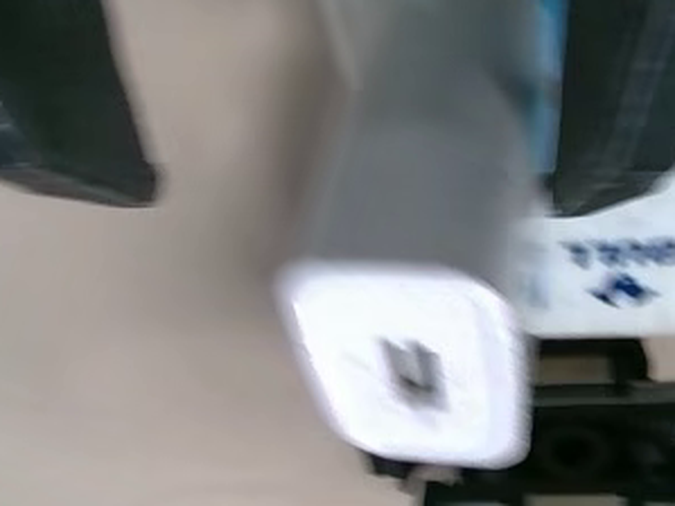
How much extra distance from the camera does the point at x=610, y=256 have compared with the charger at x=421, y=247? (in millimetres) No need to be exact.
54 mm
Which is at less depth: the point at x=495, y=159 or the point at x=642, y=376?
the point at x=495, y=159
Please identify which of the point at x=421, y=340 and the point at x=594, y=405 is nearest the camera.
the point at x=421, y=340
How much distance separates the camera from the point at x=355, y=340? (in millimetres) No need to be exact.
104 mm
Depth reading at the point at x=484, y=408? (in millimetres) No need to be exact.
111 mm
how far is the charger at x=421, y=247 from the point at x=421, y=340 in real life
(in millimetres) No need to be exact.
14 mm
